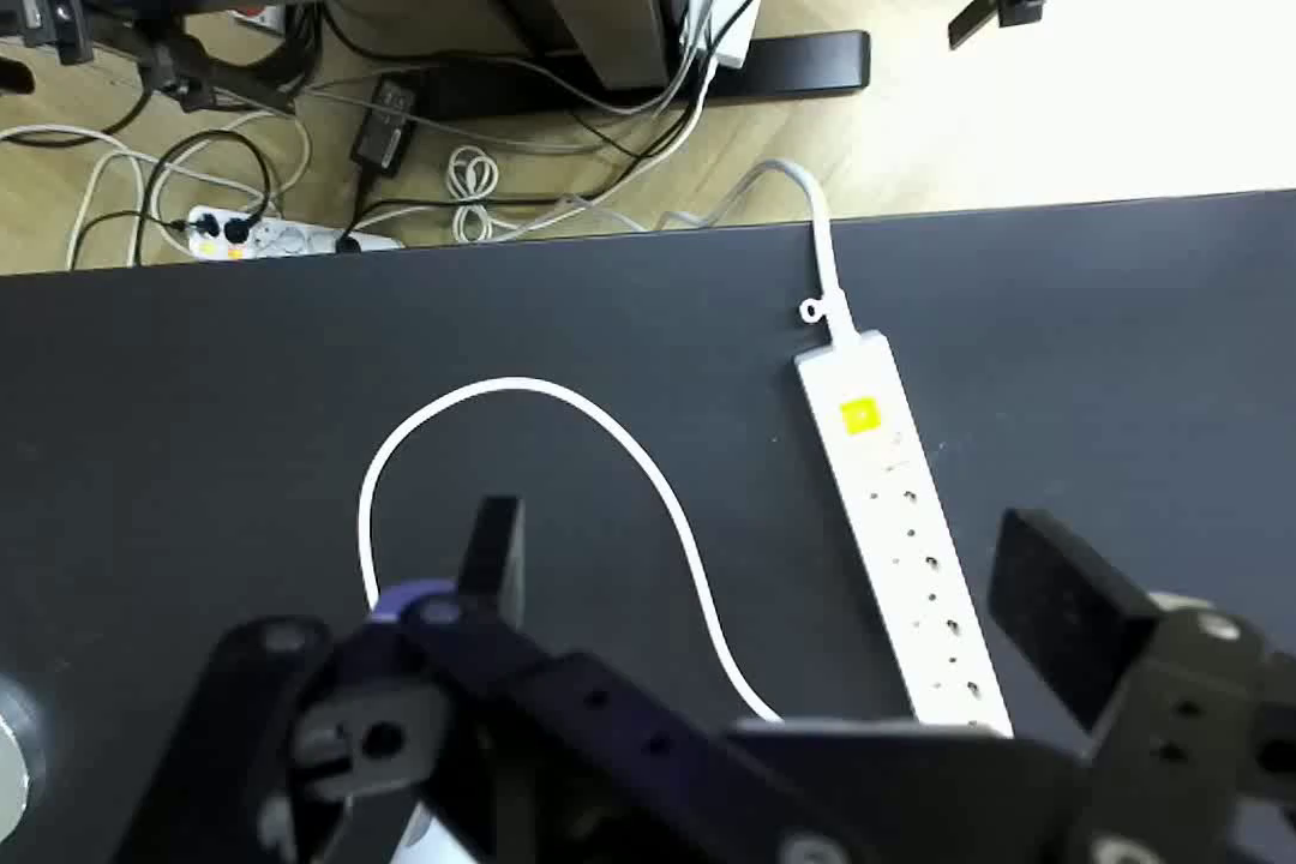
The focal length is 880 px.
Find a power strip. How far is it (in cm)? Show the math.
Position in the image: (911, 546)
Endpoints: (830, 467), (919, 437)
Size in pixels = sqrt((919 - 830)^2 + (467 - 437)^2) = 94 px
True size: about 5.2 cm
Depth = focal length * true size / size in pixels = 880 * 5.2 / 94 = 48.7 cm
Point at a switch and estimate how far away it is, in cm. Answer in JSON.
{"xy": [862, 417], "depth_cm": 50.3}
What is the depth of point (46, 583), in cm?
62.4
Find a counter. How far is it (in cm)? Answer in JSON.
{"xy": [186, 456], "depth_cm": 59.0}
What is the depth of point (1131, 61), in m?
1.161
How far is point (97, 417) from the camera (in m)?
0.592
